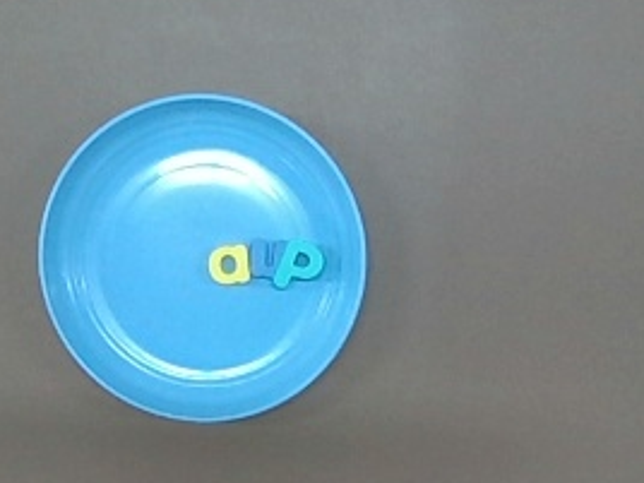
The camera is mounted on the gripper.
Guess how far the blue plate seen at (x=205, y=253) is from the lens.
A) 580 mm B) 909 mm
A
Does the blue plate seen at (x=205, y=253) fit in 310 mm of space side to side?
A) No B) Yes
B
